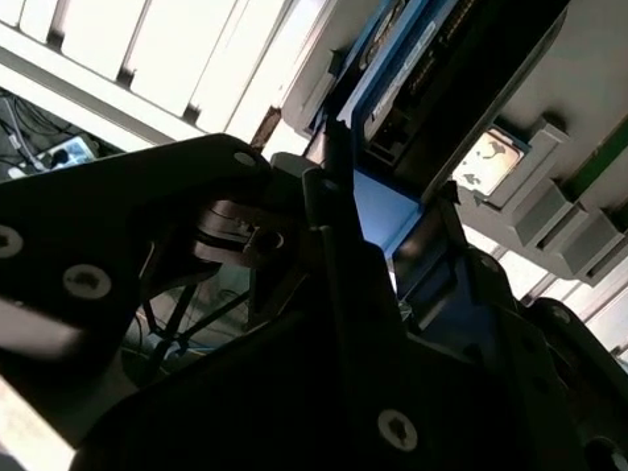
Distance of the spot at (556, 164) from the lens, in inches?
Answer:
10.8 inches
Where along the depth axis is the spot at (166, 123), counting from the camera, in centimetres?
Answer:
29.4 centimetres
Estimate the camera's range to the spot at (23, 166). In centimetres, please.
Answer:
125.1 centimetres
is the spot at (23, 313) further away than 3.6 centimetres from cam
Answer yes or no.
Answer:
yes
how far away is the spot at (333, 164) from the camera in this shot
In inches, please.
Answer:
4.9 inches
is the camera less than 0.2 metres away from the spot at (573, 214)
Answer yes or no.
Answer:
no
